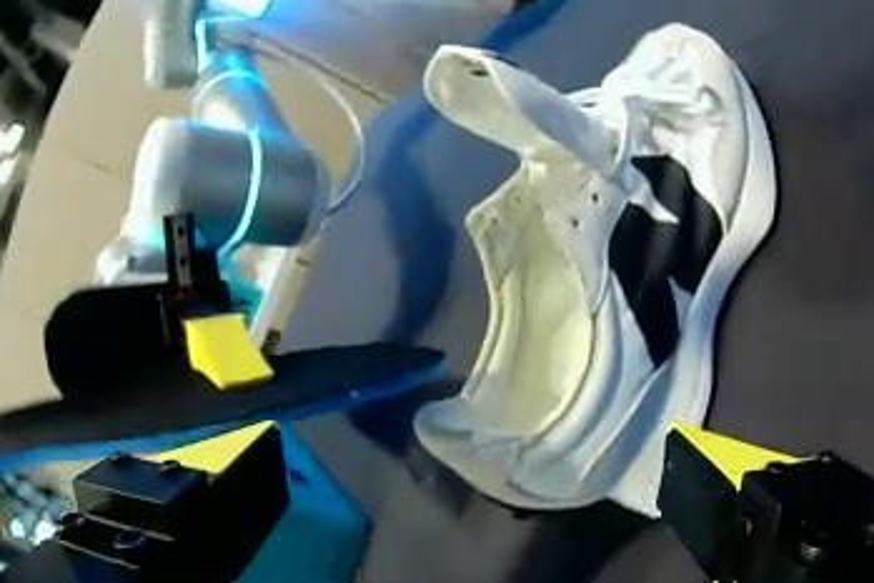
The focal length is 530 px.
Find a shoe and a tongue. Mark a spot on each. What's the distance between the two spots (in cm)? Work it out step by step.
Shoe: pixel (634, 208), depth ≈ 22.7 cm
Tongue: pixel (567, 131), depth ≈ 21.2 cm
Gap in the image plane ≈ 4.5 cm
Depth gap = 22.7 - 21.2 = 1.5 cm
Total distance = sqrt(gap in the image plane^2 + depth gap^2) = sqrt(4.5^2 + 1.5^2) = 4.7 cm
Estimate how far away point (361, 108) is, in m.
2.293
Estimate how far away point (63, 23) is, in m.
4.564
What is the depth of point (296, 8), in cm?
209.9
